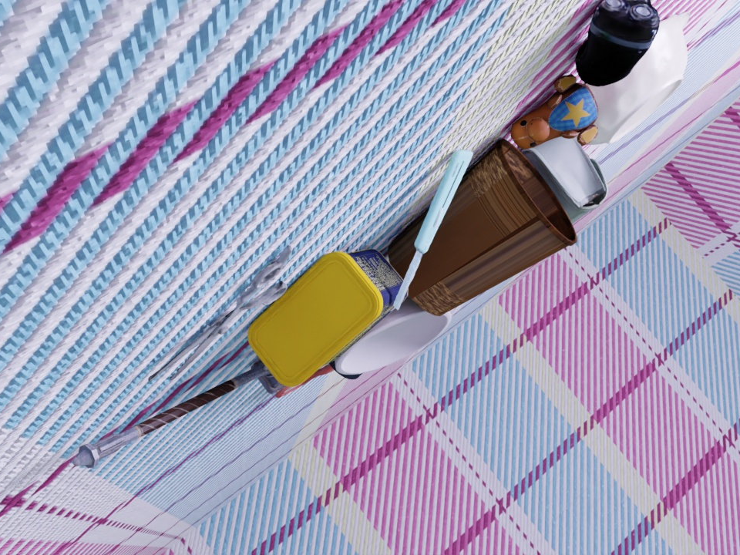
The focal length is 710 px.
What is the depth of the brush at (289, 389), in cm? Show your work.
Edge pixels: (274, 395), (332, 366)
True size parallel to the image plane ≈ 9.8 cm
Apparent size = √((332 − 274)² + (395 − 366)²) = 65 px
Depth = focal length × true size / apparent size = 710 × 9.8 / 65 = 107.0 cm
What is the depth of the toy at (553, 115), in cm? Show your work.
Edge pixels: (510, 128), (598, 128)
True size parallel to the image plane ≈ 9.0 cm
Apparent size = 598 − 510 = 88 px
Depth = focal length × true size / apparent size = 710 × 9.0 / 88 = 72.6 cm
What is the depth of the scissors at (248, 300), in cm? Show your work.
Edge pixels: (153, 379), (291, 247)
True size parallel to the image plane ≈ 15.8 cm
Apparent size = √((291 − 153)² + (379 − 247)²) = 191 px
Depth = focal length × true size / apparent size = 710 × 15.8 / 191 = 58.7 cm
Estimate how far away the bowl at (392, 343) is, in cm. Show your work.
Edge pixels: (333, 367), (451, 315)
True size parallel to the image plane ≈ 15.4 cm
Apparent size = √((451 − 333)² + (367 − 315)²) = 129 px
Depth = focal length × true size / apparent size = 710 × 15.4 / 129 = 84.8 cm
